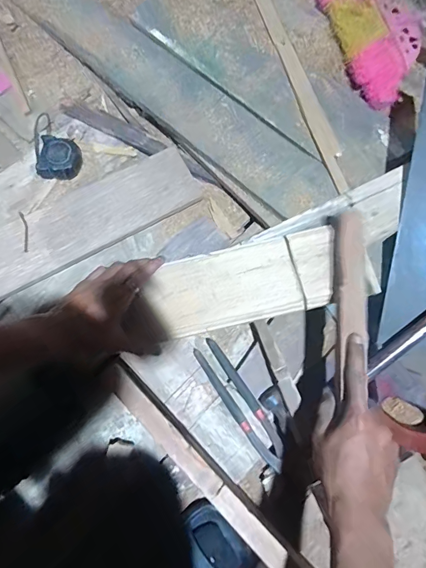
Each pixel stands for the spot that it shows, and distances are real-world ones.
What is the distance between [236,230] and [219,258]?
142mm

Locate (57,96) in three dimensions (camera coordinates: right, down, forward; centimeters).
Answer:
(-28.9, -34.8, 68.5)

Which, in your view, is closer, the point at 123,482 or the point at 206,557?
the point at 206,557

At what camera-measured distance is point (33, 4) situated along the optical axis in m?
0.71

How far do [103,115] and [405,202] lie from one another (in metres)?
0.54

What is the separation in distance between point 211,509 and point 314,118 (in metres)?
0.61

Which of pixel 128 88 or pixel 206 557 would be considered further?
pixel 128 88

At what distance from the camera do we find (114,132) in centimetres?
67.9

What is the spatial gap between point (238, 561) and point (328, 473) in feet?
0.64

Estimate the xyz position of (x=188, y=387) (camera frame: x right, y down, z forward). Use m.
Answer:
(-0.036, 0.147, 0.567)

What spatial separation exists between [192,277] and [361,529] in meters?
0.32

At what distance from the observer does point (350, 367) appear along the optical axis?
1.494 ft

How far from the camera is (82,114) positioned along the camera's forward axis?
0.68 m

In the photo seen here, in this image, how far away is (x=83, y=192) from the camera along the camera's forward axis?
0.63 meters

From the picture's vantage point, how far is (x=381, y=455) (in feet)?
1.37

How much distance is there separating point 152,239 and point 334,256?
29.6 centimetres

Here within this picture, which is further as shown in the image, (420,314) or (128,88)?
(128,88)

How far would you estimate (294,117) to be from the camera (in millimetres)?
629

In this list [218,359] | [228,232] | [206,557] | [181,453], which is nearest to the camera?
[181,453]

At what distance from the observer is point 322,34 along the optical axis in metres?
0.65

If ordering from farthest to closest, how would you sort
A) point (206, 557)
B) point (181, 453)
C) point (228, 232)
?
point (228, 232) → point (206, 557) → point (181, 453)

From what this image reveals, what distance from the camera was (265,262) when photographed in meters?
0.52

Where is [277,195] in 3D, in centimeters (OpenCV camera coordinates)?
(10.4, -14.5, 60.9)
